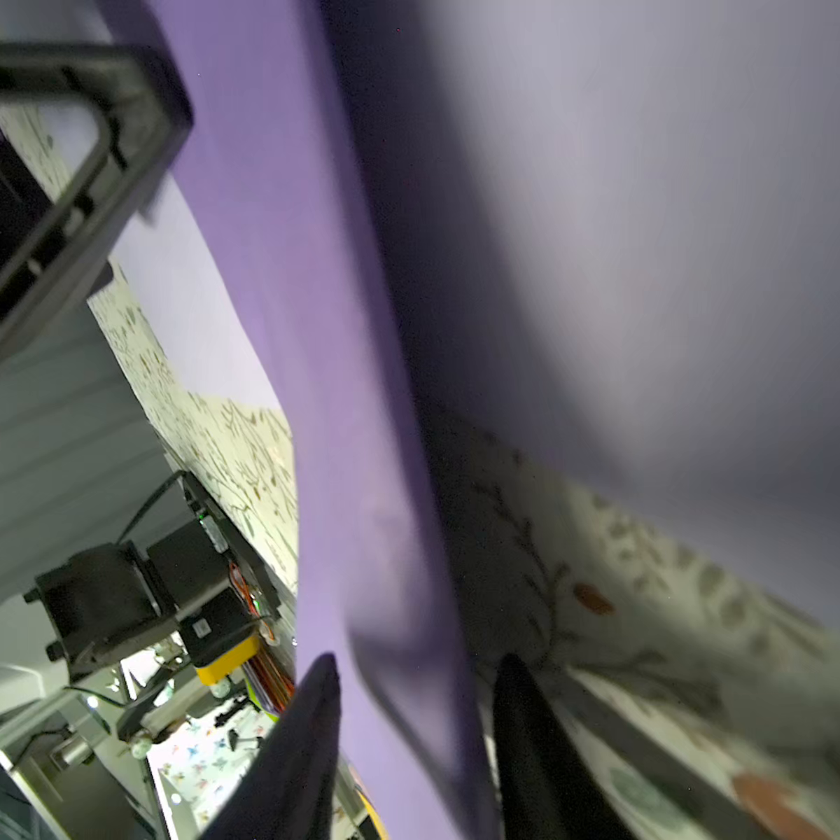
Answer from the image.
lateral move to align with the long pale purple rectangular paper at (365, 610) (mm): left 13
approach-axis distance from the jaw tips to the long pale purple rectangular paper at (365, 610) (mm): 9
